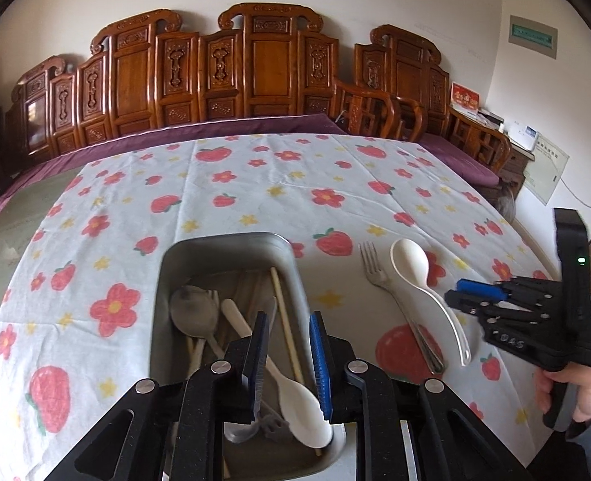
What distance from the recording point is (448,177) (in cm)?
55.7

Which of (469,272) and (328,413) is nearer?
(328,413)

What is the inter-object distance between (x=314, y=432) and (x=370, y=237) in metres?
0.260

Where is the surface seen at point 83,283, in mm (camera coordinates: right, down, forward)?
(-269, 50, 233)

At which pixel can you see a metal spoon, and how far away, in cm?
[192, 314], 20.2 cm

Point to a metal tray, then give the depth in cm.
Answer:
(224, 244), 24.2 cm

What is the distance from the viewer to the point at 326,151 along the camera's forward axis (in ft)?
1.831

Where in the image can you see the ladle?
(410, 259)

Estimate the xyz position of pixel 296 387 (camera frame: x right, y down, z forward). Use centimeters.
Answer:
(0.1, 11.5, 17.4)

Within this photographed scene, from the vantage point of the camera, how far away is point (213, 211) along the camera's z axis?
0.353 meters

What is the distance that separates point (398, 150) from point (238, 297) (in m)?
0.610

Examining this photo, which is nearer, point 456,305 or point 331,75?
point 456,305

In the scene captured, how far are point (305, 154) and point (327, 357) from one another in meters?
0.501

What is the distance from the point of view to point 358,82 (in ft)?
3.756

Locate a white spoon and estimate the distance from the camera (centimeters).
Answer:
(297,411), 15.8 centimeters

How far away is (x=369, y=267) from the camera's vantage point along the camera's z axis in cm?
29.7

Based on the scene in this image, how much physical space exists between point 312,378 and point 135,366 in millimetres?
165

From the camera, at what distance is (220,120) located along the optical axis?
1063 mm

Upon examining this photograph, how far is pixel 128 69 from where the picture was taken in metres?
0.829

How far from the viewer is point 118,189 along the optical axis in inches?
15.48

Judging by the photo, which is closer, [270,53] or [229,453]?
[229,453]
